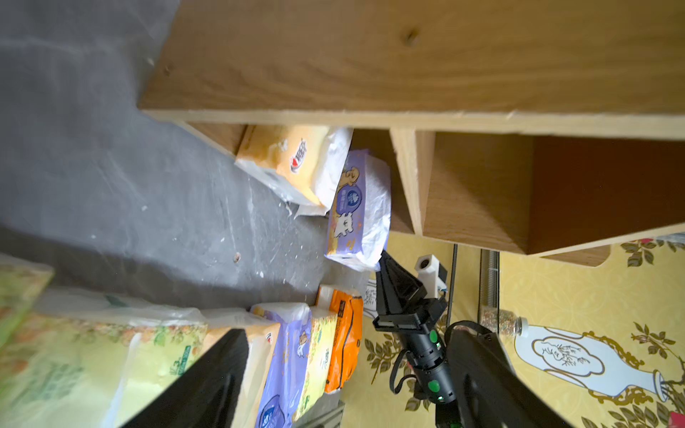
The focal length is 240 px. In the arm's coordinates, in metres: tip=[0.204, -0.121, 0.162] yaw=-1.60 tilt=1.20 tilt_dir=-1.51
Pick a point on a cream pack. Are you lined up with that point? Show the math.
Cream pack: at (288, 159)
Where the gripper would land if it went straight down: (109, 257)
Offset right in the picture: about 0.102 m
Offset up in the picture: about 0.043 m
Picture right, in the arm's axes = (cos(yaw), sin(yaw)) = (cos(-1.60), sin(-1.60)) = (-0.029, -1.000)
Picture up, in the arm's axes = (-sin(yaw), cos(yaw)) = (1.000, -0.029)
Move = offset right * picture right + offset up * picture up = 0.102 * (-0.029, -1.000) + 0.043 * (1.000, -0.029) = (0.040, -0.103) m
New position = tip + move = (0.204, -0.121) + (0.040, -0.103) = (0.244, -0.224) m
Distance to move = sqrt(0.040^2 + (-0.103)^2) = 0.110 m
Lined up (within 0.02 m)? 0.110 >= 0.02, so no
